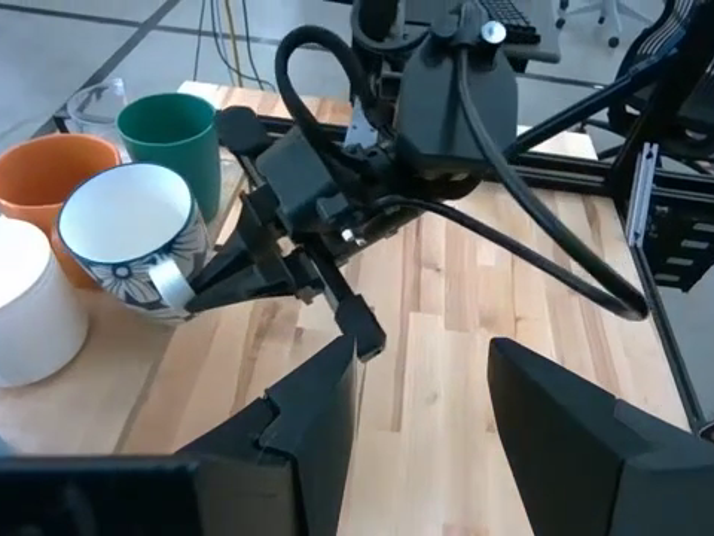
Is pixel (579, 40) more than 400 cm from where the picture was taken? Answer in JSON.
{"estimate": false}
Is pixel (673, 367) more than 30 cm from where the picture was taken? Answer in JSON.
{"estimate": true}
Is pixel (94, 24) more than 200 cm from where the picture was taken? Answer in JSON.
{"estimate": true}
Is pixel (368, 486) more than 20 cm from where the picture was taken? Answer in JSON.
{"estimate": true}
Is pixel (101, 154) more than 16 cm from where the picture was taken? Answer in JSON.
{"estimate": true}
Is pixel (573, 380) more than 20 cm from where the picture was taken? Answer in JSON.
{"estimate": false}
